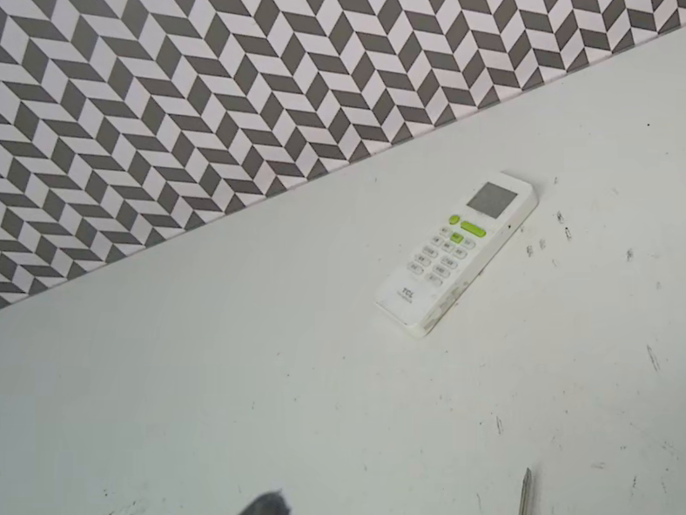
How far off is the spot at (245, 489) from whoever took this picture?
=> 16.5 inches
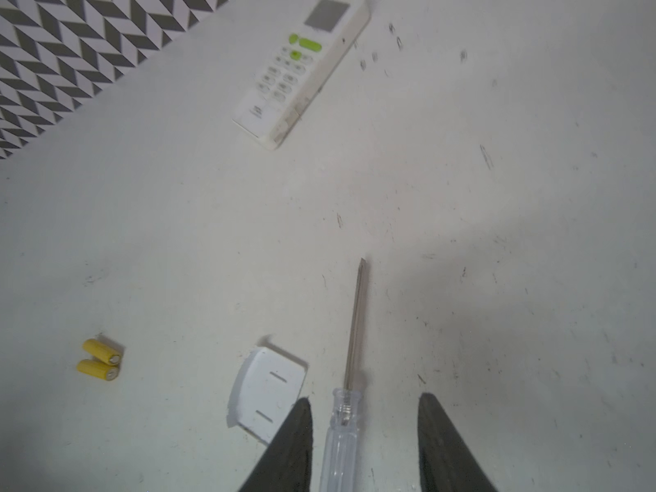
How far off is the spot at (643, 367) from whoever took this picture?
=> 3.9 inches
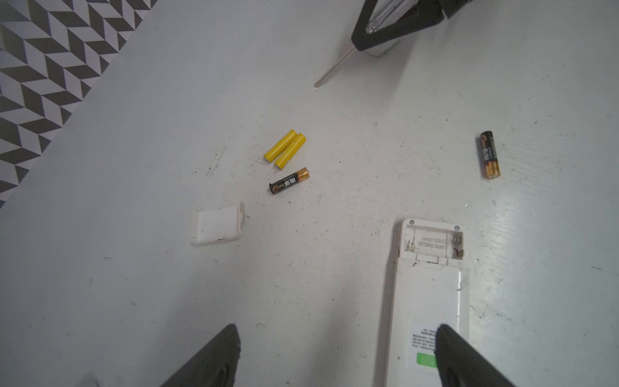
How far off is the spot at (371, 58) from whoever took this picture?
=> 10.5 inches
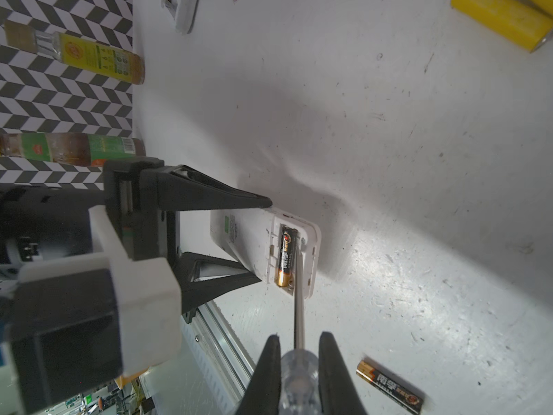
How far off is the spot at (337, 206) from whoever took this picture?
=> 6.7 inches
